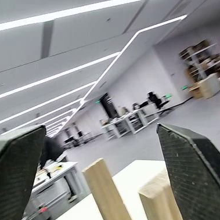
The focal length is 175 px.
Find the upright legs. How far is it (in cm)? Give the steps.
Pixel: (105, 197)
Edge pixels: (99, 211), (122, 200)
Size in the image = sqrt((122 - 99)^2 + (211 - 200)^2) = 25 px
Actual size ≈ 3.6 cm
Depth = focal length * actual size / size in the image = 175 * 3.6 / 25 = 25.2 cm
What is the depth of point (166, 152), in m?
0.093
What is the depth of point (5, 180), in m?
0.064
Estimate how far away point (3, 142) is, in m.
0.068
